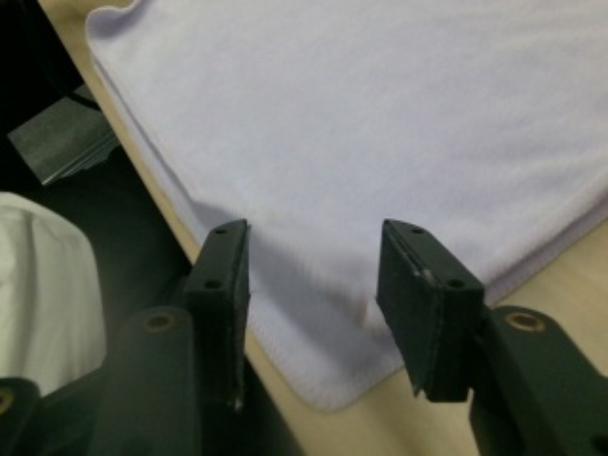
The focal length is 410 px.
Operator: How much depth separates the towel at (409, 114) from pixel (369, 27)? Give it in inches. Reply in plain English.
Robot: Roughly 1.7 in.
Operator: Measure how far the towel at (409, 114) and pixel (76, 274) are from each other. Give it in inches. Reply in plain English.
Robot: Around 9.4 in.
Operator: Which sits further from the lens, pixel (65, 303) or pixel (303, 230)? Reply in plain English.
Robot: It's pixel (65, 303).
Operator: Quick one: depth of pixel (33, 126)? Give it in inches. Reply in plain English.
Robot: Maybe 67.0 in.
Operator: the depth at pixel (417, 308)? Give it in inches. Reply in plain English.
Robot: 3.2 in.
Operator: I'd like to know which is nearer the camera: pixel (76, 274) or pixel (399, 337). Reply in plain English.
Robot: Pixel (399, 337) sits closer.
Operator: How distant is pixel (399, 337) from pixel (65, 303)? Give it in inches. Reply in plain English.
Robot: Around 9.7 in.
